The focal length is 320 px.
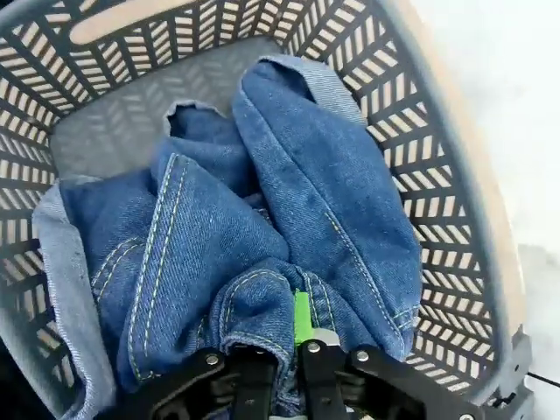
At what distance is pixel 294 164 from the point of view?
154 millimetres

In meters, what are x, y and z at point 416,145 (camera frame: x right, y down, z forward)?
(0.077, -0.037, 0.161)

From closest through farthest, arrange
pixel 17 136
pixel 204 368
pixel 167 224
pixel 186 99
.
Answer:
pixel 204 368, pixel 167 224, pixel 17 136, pixel 186 99

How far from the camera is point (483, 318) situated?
164 mm

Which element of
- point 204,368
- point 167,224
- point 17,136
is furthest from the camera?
point 17,136

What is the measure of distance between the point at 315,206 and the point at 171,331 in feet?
0.29

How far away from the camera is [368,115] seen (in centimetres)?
18.7

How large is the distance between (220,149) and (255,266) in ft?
0.21

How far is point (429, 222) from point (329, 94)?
0.10m

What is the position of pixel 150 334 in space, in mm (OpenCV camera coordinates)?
(-49, 47, 109)

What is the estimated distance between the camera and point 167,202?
118mm

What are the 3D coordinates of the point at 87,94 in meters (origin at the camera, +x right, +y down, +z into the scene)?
(-0.135, -0.084, 0.185)

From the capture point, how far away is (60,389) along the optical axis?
0.313 ft

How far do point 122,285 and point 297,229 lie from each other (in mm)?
87

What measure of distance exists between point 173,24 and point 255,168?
109 mm

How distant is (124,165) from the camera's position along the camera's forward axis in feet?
0.68

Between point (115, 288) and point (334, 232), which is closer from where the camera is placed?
point (115, 288)

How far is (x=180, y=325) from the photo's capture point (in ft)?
0.38

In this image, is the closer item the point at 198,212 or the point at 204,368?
the point at 204,368

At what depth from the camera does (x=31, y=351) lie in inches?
3.60

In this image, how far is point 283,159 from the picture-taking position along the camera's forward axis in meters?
0.15

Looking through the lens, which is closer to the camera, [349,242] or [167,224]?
[167,224]

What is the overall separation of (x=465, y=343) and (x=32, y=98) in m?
0.34
